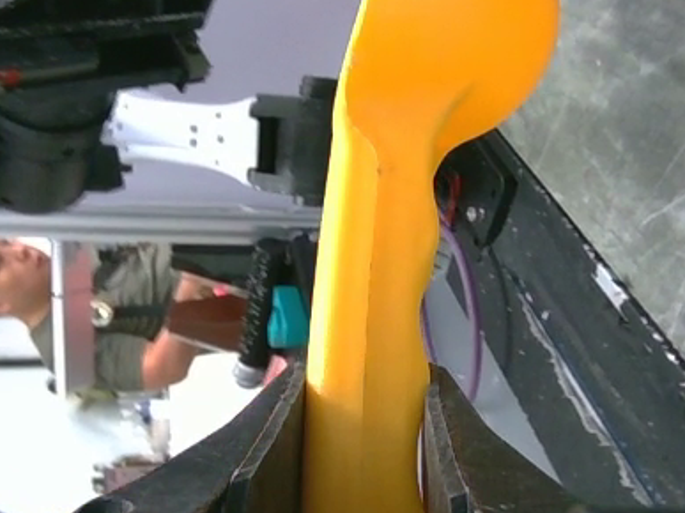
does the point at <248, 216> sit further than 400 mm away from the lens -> Yes.
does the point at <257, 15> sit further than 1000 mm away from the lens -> No.
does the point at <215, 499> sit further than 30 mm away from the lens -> Yes.
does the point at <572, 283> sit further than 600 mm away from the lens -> No.
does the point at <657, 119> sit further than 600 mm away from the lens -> No.
